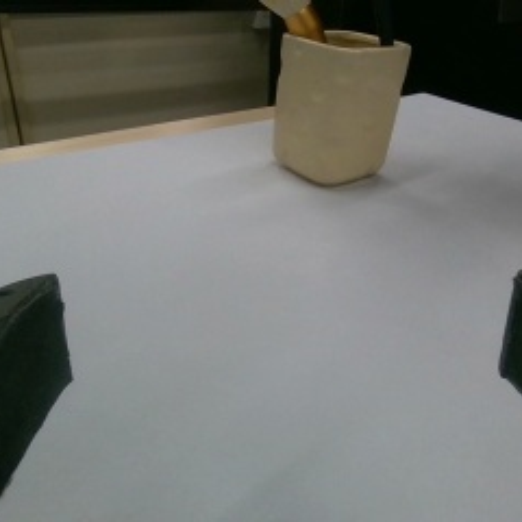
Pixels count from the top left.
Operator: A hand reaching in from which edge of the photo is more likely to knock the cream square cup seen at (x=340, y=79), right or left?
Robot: Right
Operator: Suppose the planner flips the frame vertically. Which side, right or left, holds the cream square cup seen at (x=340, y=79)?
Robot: Right
